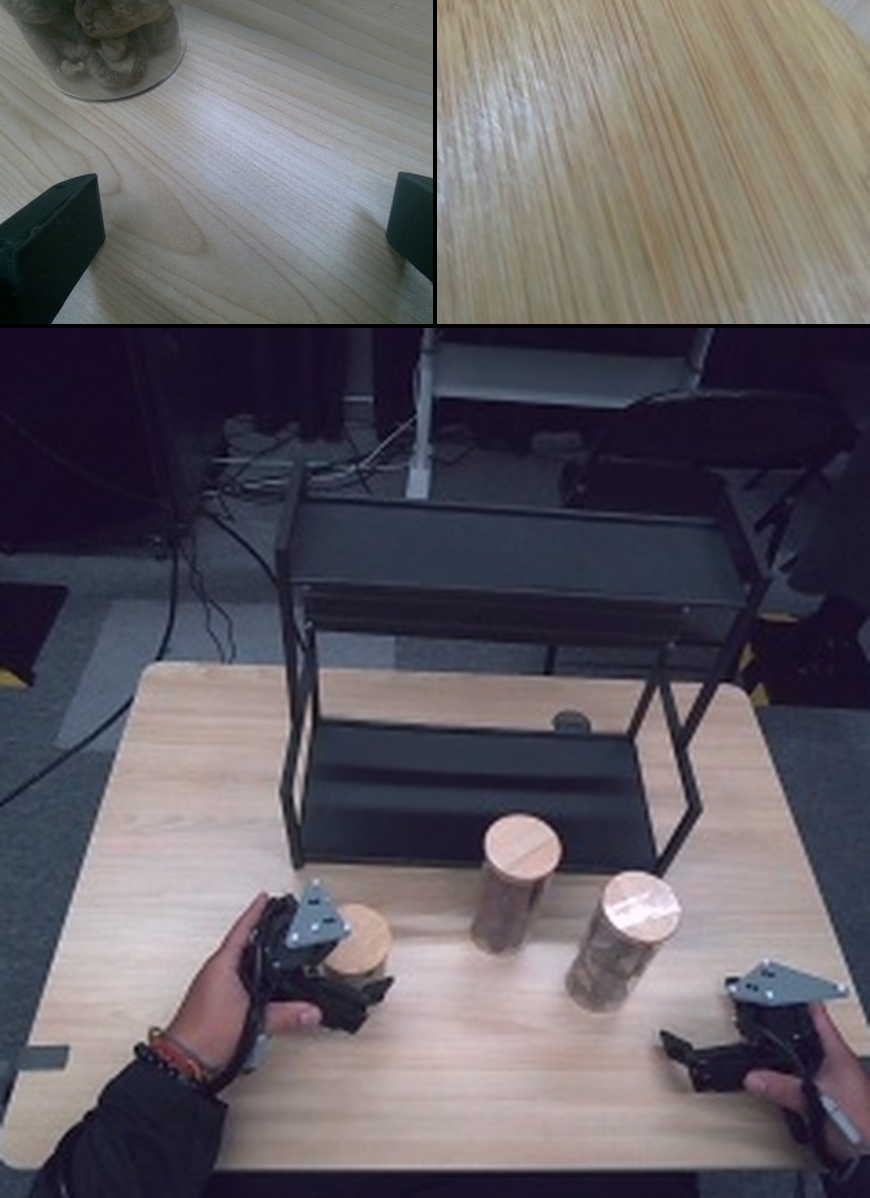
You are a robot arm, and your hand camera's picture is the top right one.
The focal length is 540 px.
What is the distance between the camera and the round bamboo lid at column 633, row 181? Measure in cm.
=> 7.0 cm
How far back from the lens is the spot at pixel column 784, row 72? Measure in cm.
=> 8.3 cm
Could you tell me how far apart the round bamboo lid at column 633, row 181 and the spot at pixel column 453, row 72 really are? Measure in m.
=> 0.030 m
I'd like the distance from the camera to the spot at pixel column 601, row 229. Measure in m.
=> 0.066 m
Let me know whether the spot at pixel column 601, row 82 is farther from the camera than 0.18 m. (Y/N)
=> N
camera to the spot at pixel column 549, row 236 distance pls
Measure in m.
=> 0.064 m
